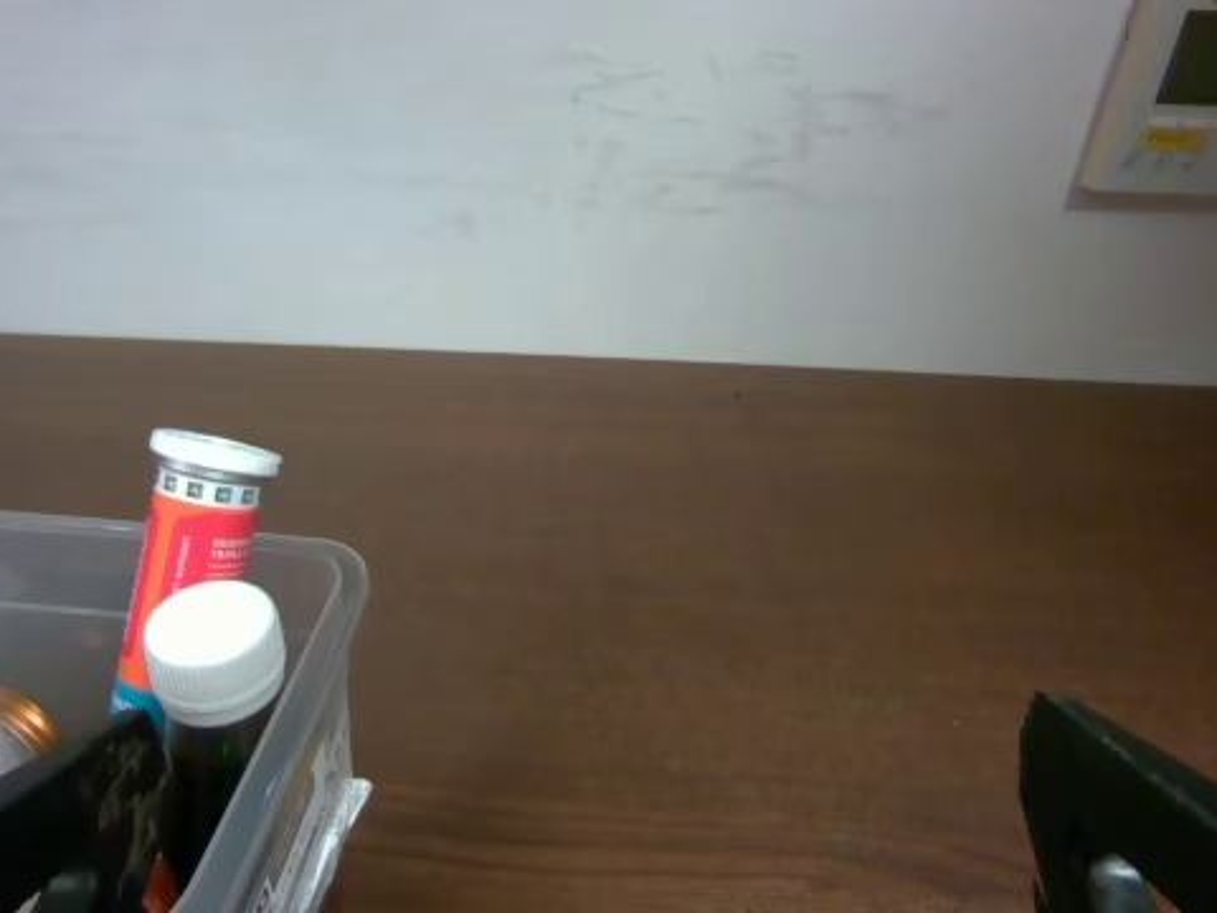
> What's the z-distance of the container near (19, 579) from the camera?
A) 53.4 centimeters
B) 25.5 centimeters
B)
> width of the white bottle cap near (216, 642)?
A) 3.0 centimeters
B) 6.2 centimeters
A)
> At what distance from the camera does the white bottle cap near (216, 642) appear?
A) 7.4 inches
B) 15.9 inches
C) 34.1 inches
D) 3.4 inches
A)
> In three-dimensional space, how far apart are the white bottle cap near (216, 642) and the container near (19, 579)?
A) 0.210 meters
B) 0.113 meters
B)
